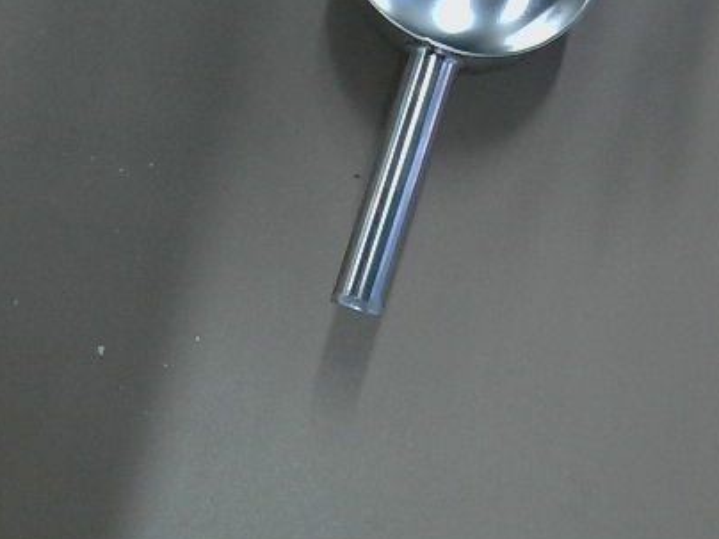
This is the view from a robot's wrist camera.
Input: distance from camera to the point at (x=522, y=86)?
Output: 33.3 cm
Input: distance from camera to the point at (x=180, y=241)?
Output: 33.1 cm
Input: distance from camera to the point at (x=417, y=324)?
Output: 33.6 cm
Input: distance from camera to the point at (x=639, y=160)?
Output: 33.6 cm
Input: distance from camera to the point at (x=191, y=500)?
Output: 33.6 cm
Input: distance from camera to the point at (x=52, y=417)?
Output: 33.3 cm
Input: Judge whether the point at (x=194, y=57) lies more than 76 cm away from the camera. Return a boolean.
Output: False
